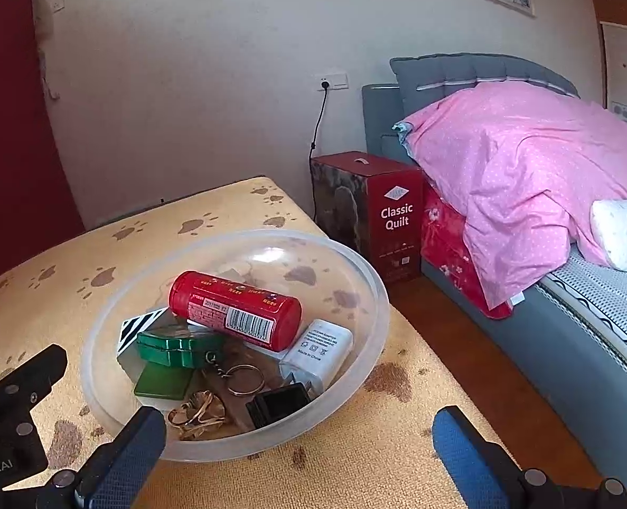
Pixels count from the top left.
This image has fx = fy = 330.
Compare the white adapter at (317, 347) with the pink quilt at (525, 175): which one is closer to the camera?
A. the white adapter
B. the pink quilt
A
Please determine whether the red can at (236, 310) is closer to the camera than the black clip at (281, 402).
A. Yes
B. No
B
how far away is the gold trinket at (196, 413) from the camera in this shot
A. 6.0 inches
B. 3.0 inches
A
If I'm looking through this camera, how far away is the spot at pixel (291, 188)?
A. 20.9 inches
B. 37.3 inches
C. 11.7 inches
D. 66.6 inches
D
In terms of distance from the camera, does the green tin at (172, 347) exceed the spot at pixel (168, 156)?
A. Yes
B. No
B
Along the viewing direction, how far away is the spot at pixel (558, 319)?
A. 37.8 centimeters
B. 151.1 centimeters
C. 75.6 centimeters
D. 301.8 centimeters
C
